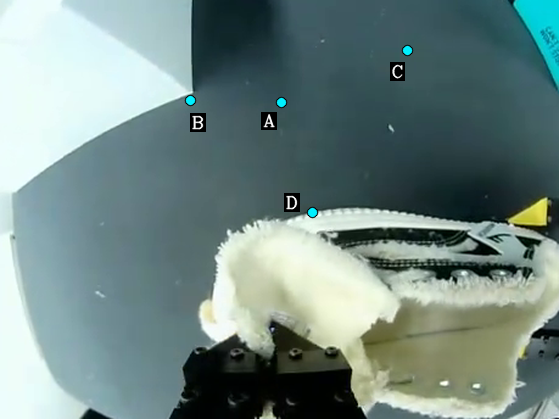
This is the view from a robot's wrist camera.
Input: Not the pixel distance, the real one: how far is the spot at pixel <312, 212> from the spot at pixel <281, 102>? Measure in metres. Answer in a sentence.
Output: That's roughly 0.085 metres.
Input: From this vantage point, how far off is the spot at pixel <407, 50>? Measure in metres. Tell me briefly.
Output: Somewhere near 0.163 metres.
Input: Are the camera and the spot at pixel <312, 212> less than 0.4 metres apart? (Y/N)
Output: Y
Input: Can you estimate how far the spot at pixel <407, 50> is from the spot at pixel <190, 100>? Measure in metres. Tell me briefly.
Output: Estimated: 0.185 metres.
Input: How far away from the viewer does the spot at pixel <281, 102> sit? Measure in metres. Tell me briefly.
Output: 0.181 metres or so.
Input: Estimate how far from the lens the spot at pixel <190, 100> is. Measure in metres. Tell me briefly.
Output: Close to 0.194 metres.
